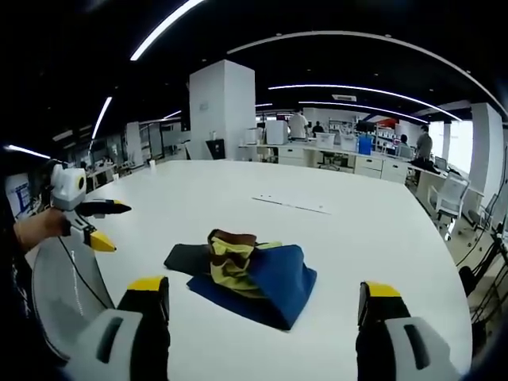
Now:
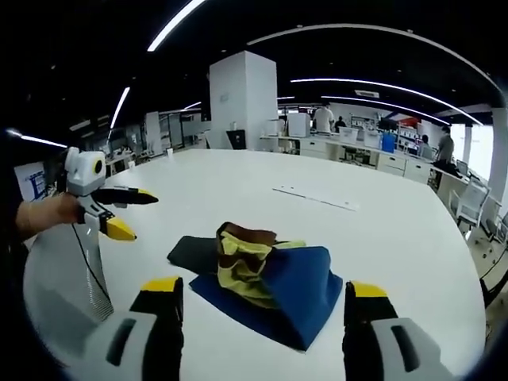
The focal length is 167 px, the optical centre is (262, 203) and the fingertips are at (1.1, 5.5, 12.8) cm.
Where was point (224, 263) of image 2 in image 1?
[215, 262]
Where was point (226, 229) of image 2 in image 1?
[215, 235]
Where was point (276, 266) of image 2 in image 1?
[258, 262]
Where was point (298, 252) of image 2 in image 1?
[276, 250]
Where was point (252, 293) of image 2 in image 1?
[241, 286]
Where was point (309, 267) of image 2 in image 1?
[286, 262]
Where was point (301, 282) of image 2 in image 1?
[279, 274]
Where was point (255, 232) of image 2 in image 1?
[240, 236]
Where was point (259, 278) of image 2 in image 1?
[245, 273]
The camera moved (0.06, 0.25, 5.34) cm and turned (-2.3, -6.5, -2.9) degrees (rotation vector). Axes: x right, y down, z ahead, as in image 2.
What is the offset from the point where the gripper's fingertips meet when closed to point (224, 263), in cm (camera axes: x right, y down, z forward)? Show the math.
In image 1: (215, 262)
Lens distortion: too large to triangulate
Depth by eye ≈ 20.5 cm
Right of the camera ≈ -5.0 cm
Down from the camera ≈ 7.7 cm
From the fingertips = (right, down, depth) − fingertips = (-5.0, 7.7, 20.5) − (1.1, 5.5, 12.8) = (-6.1, 2.2, 7.7) cm
Would closing now pinch that exact spot? no
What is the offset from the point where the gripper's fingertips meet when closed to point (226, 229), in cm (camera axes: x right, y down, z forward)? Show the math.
In image 1: (215, 235)
Lens distortion: small
Corrected for the turn = (215, 235) rotated by (2.3, 6.5, 2.9) degrees = (234, 226)
Shift in x = 234 − 226 = 8 px, too small to triangulate
Depth by eye ≈ 24.2 cm
Right of the camera = (x − centre x) × depth / focal length = (226 − 262) × 24.2 / 167 = -5.2 cm
Down from the camera = (y − centre y) × depth / focal length = (229 − 203) × 24.2 / 167 = 3.8 cm
From the fingertips = (right, down, depth) − fingertips = (-5.2, 3.8, 24.2) − (1.1, 5.5, 12.8) = (-6.3, -1.7, 11.4) cm
Would closing now pinch that exact spot? no
